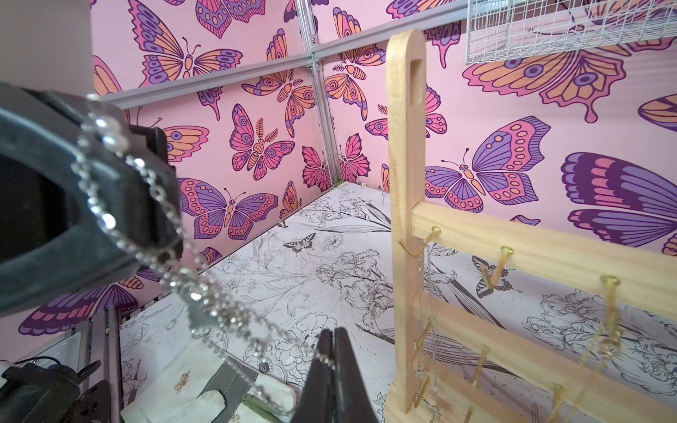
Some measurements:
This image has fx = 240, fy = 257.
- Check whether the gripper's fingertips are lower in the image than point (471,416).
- no
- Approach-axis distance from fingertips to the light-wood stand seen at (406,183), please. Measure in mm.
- 84 mm
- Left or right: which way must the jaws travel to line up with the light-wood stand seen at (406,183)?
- right
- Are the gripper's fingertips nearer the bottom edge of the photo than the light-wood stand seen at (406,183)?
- yes
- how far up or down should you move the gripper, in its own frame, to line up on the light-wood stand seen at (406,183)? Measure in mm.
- 31 mm up
